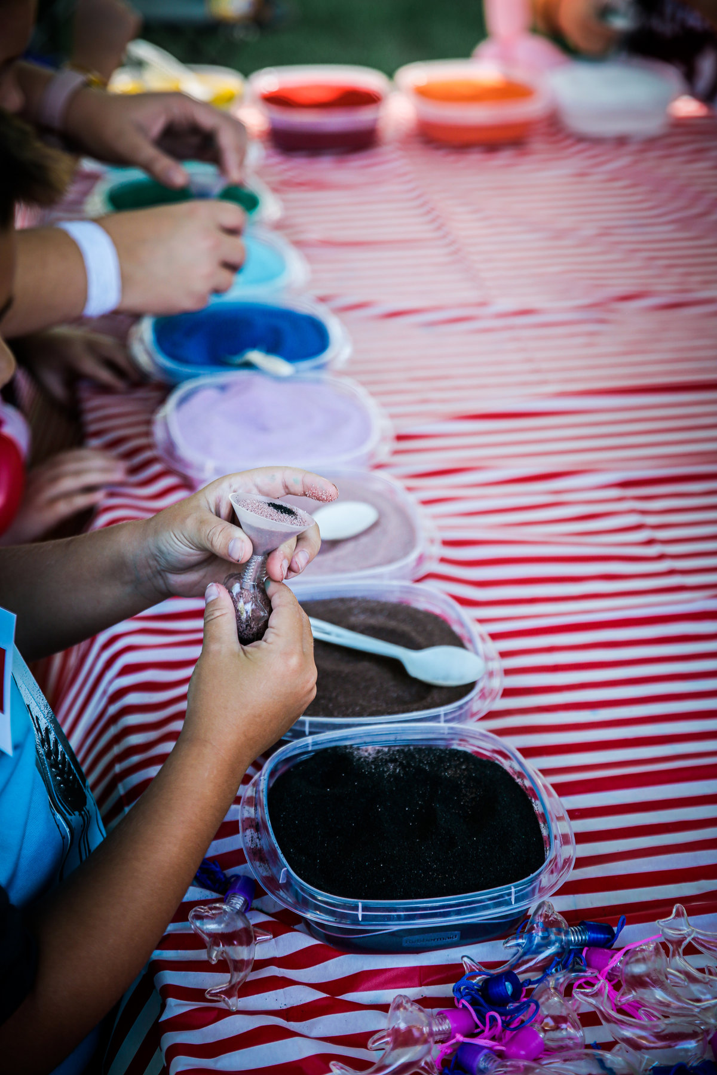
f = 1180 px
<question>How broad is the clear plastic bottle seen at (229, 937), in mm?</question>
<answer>Approx. 36 millimetres.</answer>
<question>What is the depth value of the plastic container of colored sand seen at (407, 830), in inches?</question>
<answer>Approx. 23 inches.</answer>
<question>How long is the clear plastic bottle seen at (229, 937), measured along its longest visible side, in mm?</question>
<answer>Approx. 64 millimetres.</answer>
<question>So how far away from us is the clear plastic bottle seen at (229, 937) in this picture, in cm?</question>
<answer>Approx. 57 centimetres.</answer>
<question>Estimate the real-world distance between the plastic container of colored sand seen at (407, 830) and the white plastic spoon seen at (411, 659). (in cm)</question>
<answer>Approx. 12 centimetres.</answer>
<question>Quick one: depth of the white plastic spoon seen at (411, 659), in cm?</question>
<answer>Approx. 68 centimetres.</answer>
